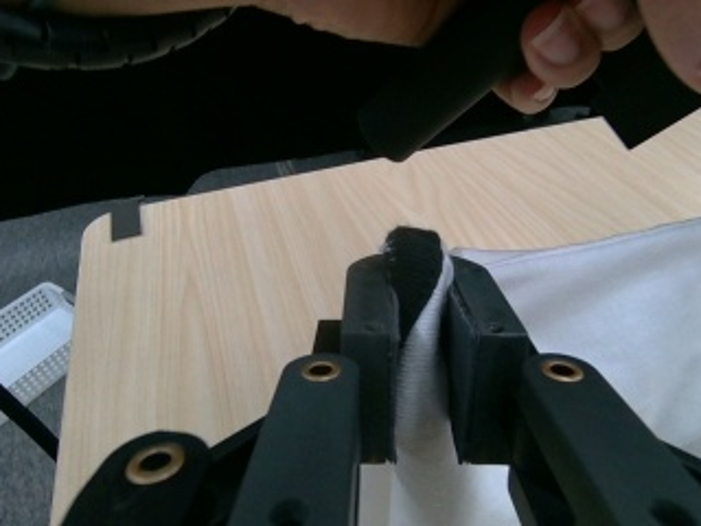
Tell me the distance from the viewpoint to the white perforated basket at (3, 340). Reply in plain English.
The estimated depth of the white perforated basket at (3, 340) from the camera is 110 cm.
What's the z-distance of point (18, 393) from the camera? Reply in plain English.
The distance between the lens and point (18, 393) is 98 cm.
Are the camera and point (504, 44) more than 30 cm apart? Write 1 for yes and 0 for no.
0
camera to point (478, 169) distance pls
Reply in plain English.
The depth of point (478, 169) is 40 cm.
what is distance of point (386, 421) to the camera
Reply in plain English.
The depth of point (386, 421) is 8 cm.
Where along the depth axis is point (90, 268), counting from the camera? Reply in plain English.
Point (90, 268) has a depth from the camera of 33 cm.
